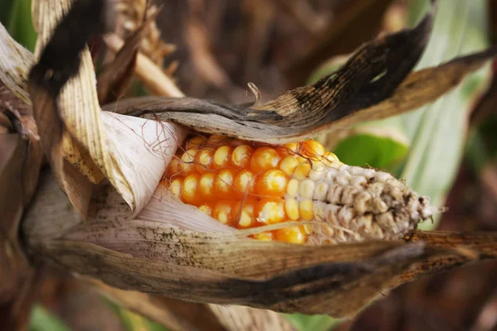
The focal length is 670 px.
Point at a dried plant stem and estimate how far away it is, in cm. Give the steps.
Location: (147, 71)
Edge pixels: (105, 35), (181, 97)
Apparent size = sqrt((181 - 105)^2 + (97 - 35)^2) = 98 px
Real size ≈ 5.8 cm
Distance from the camera = focal length * real size / apparent size = 670 * 5.8 / 98 = 39.7 cm
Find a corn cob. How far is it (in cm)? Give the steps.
Location: (293, 192)
Edge pixels: (169, 167), (430, 214)
Apparent size = sqrt((430 - 169)^2 + (214 - 167)^2) = 265 px
Real size ≈ 10.7 cm
Distance from the camera = focal length * real size / apparent size = 670 * 10.7 / 265 = 27.1 cm
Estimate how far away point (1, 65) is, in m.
0.268
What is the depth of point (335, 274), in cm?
24.2
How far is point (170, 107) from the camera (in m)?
0.298
